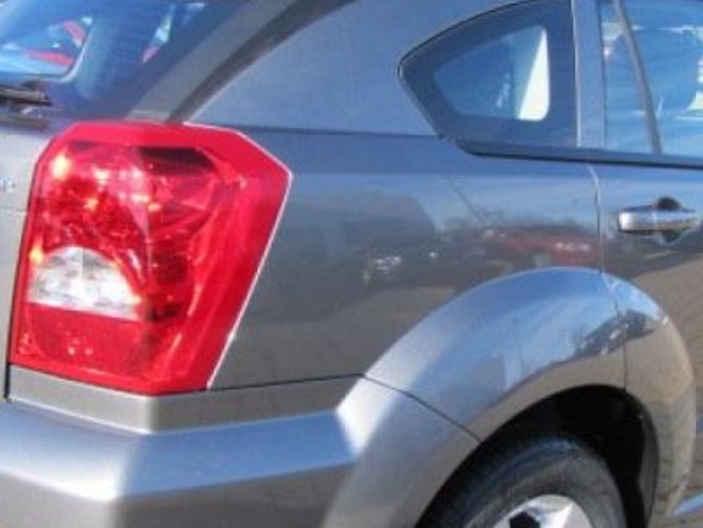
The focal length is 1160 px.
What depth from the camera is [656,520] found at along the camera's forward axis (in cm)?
276

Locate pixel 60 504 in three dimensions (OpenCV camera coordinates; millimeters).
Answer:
(-448, 370, 1772)

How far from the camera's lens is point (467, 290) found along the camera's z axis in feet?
7.04

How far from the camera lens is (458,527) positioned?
2.17m

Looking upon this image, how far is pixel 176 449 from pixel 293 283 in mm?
327

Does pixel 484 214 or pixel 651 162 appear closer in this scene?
pixel 484 214

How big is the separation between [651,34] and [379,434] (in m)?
1.40

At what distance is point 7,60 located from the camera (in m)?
2.39

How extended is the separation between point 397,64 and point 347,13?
5.2 inches

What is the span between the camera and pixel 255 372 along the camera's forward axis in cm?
187

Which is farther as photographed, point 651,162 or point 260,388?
point 651,162

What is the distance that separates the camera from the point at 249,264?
1.84 m

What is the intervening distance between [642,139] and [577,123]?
0.25 metres

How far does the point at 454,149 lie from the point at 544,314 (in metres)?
0.36

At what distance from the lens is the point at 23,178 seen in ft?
6.25

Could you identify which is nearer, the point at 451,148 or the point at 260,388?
the point at 260,388

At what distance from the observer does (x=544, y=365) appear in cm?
224

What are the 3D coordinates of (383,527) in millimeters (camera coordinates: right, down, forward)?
(54, 452, 1980)

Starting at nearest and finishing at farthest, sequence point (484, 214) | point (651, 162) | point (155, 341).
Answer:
point (155, 341), point (484, 214), point (651, 162)

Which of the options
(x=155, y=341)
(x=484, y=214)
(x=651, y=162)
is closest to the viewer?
(x=155, y=341)

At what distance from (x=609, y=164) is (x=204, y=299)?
1.12 m

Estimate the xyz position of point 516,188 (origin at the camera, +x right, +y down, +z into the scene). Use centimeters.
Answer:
(32, -15, 229)

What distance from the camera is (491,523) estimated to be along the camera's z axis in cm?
224
